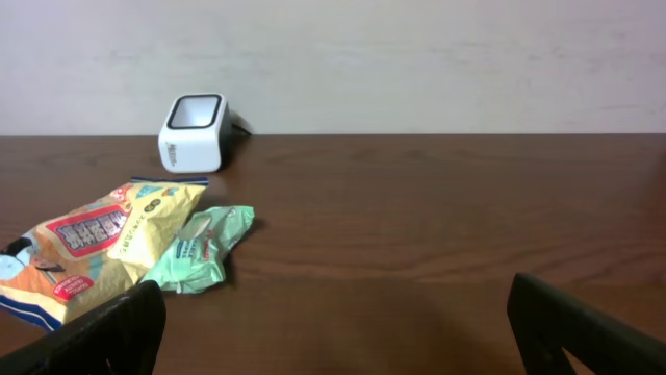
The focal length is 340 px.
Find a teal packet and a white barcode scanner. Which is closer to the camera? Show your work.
Teal packet: pixel (188, 269), depth ≈ 29.1 cm
White barcode scanner: pixel (195, 134), depth ≈ 48.0 cm
Compare the depths: 29.1 < 48.0
Closer: teal packet
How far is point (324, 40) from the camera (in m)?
0.54
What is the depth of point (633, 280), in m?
0.31
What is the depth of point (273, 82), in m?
0.58
